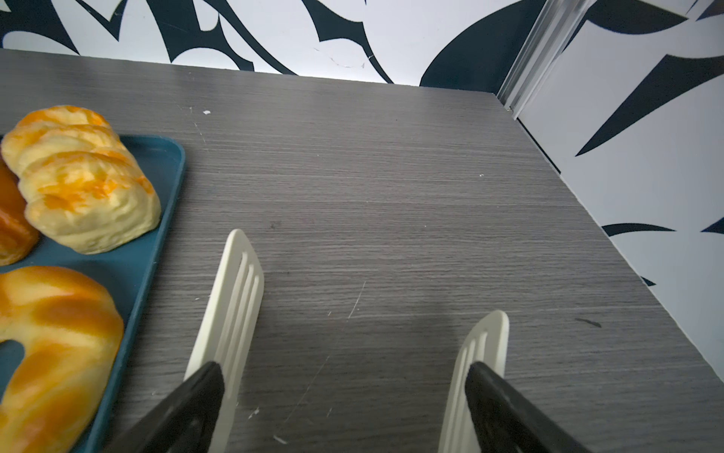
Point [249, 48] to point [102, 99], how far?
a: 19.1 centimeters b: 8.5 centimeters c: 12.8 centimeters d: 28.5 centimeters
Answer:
a
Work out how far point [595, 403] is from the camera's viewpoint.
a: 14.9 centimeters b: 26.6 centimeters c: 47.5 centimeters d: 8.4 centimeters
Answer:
a
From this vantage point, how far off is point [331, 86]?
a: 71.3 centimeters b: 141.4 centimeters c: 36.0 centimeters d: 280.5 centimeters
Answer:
c
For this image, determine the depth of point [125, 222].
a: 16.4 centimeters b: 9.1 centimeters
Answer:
a
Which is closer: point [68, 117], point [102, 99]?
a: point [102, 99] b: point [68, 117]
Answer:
b
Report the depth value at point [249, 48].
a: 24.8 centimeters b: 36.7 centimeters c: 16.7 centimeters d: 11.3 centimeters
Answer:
b
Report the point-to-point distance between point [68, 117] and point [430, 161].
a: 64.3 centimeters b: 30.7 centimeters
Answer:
b
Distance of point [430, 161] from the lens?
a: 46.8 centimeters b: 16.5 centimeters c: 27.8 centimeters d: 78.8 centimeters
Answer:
c
